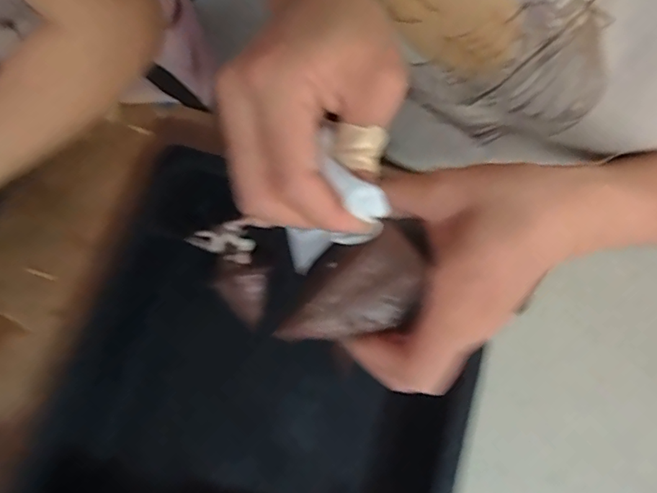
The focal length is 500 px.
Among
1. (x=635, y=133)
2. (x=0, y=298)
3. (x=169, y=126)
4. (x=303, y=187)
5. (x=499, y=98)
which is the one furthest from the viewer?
(x=169, y=126)

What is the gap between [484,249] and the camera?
0.677 feet

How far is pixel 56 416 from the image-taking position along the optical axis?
45.9cm

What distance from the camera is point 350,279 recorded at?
0.219m

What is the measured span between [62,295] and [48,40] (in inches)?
9.90

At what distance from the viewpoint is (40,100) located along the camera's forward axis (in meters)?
0.365

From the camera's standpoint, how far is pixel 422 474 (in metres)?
0.440

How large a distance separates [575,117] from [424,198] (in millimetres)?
90

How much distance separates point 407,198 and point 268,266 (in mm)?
256

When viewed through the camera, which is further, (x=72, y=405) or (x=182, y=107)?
(x=182, y=107)

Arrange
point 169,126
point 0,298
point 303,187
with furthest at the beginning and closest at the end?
1. point 169,126
2. point 0,298
3. point 303,187

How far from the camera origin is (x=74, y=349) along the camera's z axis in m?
0.485

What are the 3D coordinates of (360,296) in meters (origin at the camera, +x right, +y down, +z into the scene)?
(0.014, 0.022, 0.217)

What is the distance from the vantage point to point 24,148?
0.381 metres

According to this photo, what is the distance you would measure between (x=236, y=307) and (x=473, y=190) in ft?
0.989

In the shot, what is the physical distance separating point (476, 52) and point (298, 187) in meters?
0.126

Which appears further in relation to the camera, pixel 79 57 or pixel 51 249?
pixel 51 249

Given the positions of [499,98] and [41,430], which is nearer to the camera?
[499,98]

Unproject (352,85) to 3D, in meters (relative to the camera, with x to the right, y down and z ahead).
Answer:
(0.010, -0.065, 0.203)

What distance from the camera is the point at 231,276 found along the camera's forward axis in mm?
465

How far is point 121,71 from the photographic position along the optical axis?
0.365 m

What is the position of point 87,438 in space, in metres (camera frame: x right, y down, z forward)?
(-0.210, 0.169, 0.453)
